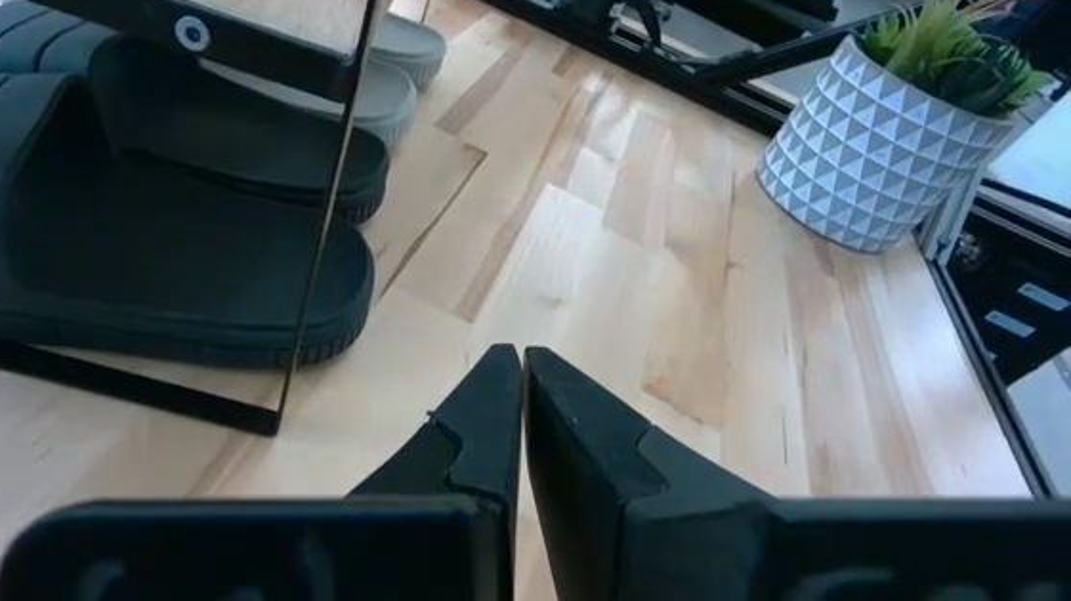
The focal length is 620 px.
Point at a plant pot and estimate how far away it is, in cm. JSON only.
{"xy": [873, 151], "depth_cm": 48.2}
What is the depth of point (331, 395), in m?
0.259
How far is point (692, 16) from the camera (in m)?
0.875
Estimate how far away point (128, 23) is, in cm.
14.3
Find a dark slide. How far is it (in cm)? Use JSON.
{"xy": [37, 239], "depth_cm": 22.2}
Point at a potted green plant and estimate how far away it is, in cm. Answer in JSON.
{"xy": [900, 123], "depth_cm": 46.3}
